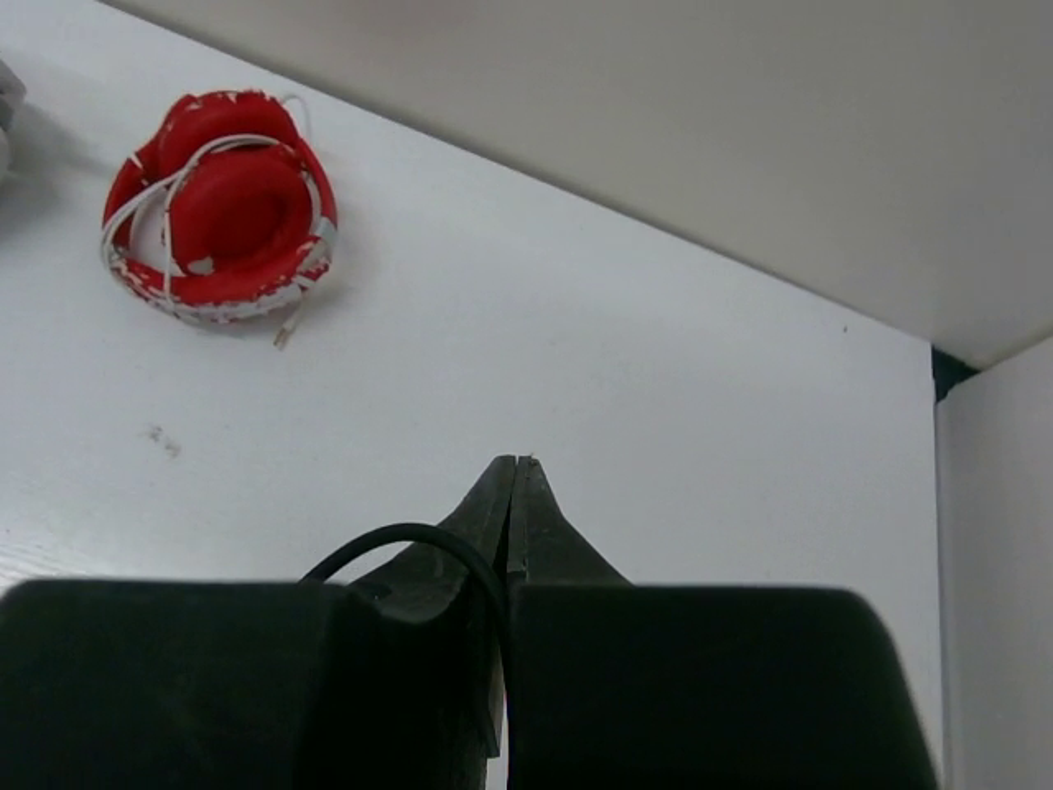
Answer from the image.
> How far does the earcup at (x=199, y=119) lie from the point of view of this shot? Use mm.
395 mm
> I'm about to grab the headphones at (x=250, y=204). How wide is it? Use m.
0.146 m
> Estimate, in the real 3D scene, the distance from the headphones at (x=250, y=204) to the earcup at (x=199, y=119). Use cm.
6.2 cm
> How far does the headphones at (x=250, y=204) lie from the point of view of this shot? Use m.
0.395 m
